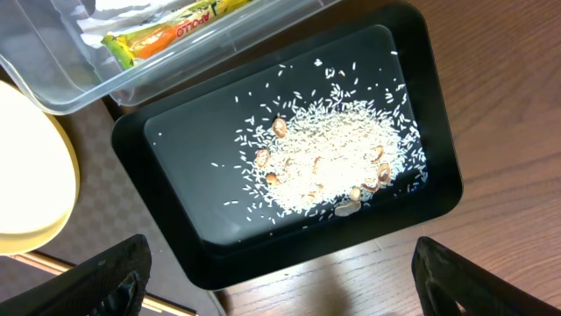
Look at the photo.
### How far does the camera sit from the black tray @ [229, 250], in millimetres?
314

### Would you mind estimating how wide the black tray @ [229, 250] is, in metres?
0.271

